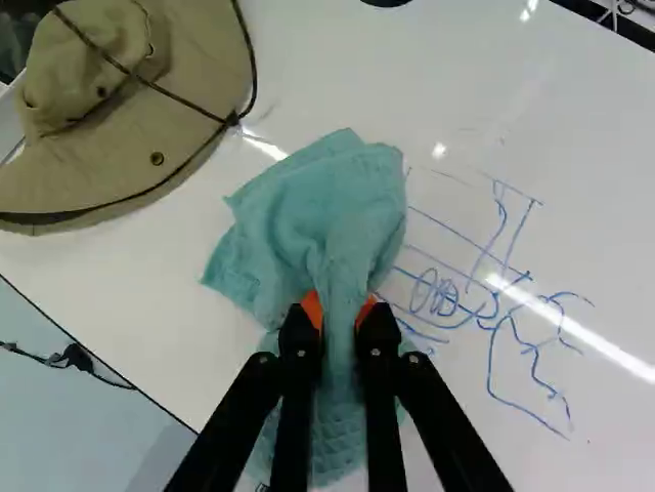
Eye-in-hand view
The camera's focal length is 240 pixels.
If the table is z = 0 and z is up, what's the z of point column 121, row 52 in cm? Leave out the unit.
5.4
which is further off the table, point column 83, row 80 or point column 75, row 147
point column 83, row 80
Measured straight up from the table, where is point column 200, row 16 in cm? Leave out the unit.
3.0
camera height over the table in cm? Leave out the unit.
21.2
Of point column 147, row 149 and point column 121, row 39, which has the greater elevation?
point column 121, row 39
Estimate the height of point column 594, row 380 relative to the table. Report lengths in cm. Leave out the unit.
0.0
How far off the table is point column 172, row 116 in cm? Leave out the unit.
1.7
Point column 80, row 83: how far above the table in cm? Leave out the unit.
5.9
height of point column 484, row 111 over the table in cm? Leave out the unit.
0.0
